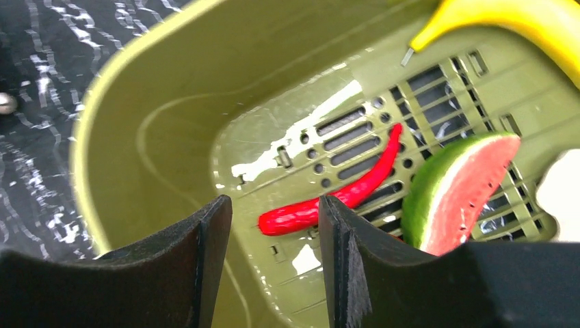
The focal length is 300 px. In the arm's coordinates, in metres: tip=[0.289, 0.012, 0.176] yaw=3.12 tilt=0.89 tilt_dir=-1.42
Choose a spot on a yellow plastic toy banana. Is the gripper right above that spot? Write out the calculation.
Yellow plastic toy banana: at (542, 20)
Spot straight below the gripper: (308, 184)
Error right in the image ≈ 0.182 m
Error up in the image ≈ 0.128 m
Image right, in the arm's axes = (cos(yaw), sin(yaw)) = (cos(3.12), sin(3.12)) = (-1.000, 0.022)
Image up, in the arm's axes = (-sin(yaw), cos(yaw)) = (-0.022, -1.000)
Move = error right * image right + error up * image up = 0.182 * (-1.000, 0.022) + 0.128 * (-0.022, -1.000) = (-0.185, -0.124) m
Target = tip + move = (0.289, 0.012) + (-0.185, -0.124) = (0.104, -0.112) m
Length of the move = sqrt((-0.185)^2 + (-0.124)^2) = 0.223 m
Lined up (within 0.02 m)? 0.223 >= 0.02, so no
